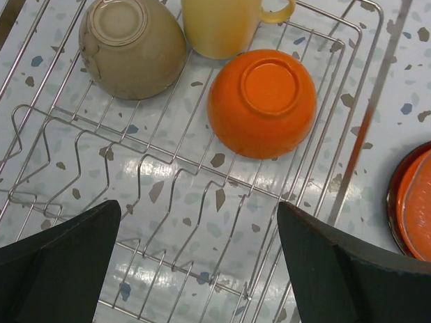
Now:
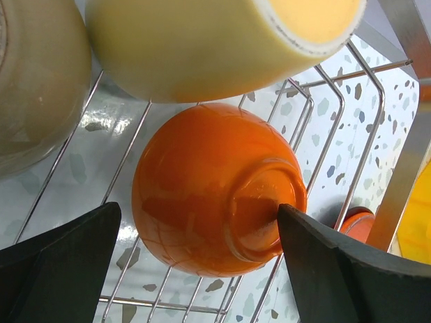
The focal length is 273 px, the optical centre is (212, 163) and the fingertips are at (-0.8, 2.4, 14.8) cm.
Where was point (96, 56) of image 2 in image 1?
[187, 39]
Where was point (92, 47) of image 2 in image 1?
[185, 36]
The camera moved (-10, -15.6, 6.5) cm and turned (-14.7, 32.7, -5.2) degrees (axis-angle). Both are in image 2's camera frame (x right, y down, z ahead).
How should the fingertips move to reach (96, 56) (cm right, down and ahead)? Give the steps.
In image 1: (187, 39)
Lens distortion: small
Without the rotation = (187, 39) rotated by (14.7, -32.7, 5.2) degrees = (-5, -127)
Shift in y = -127 − 56 = -183 px
Pixels from centre = -127 − 163 = -290 px
Depth = (focal length × move down − pixels from centre × move ahead) ÷ shift = (273 × (-15.6) − (-290) × 6.5) ÷ (-183) = (-4258.8 − (-1885)) ÷ (-183) = -2373.8 ÷ (-183) = 13.0 cm
Right of the camera = (x − centre x) × depth ÷ focal length = (96 − 212) × 13.0 ÷ 273 = -5.5 cm
Down from the camera = (y − centre y) × depth ÷ focal length = (56 − 163) × 13.0 ÷ 273 = -5.1 cm
From the fingertips = (right, down, depth) − fingertips = (-5.5, -5.1, 13.0) − (-0.8, 2.4, 14.8) = (-4.7, -7.5, -1.8) cm
Would the fingertips close on that exact spot? no
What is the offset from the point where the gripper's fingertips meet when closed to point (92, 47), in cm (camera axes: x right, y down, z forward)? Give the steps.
In image 1: (185, 36)
Lens distortion: small
Without the rotation = (185, 36) rotated by (14.7, -32.7, 5.2) degrees = (-9, -134)
Shift in y = -134 − 47 = -181 px
Pixels from centre = -134 − 163 = -297 px
Depth = (focal length × move down − pixels from centre × move ahead) ÷ shift = (273 × (-15.6) − (-297) × 6.5) ÷ (-181) = (-4258.8 − (-1930.5)) ÷ (-181) = -2328.3 ÷ (-181) = 12.9 cm
Right of the camera = (x − centre x) × depth ÷ focal length = (92 − 212) × 12.9 ÷ 273 = -5.7 cm
Down from the camera = (y − centre y) × depth ÷ focal length = (47 − 163) × 12.9 ÷ 273 = -5.5 cm
From the fingertips = (right, down, depth) − fingertips = (-5.7, -5.5, 12.9) − (-0.8, 2.4, 14.8) = (-4.9, -7.9, -1.9) cm
Would the fingertips close on that exact spot? no
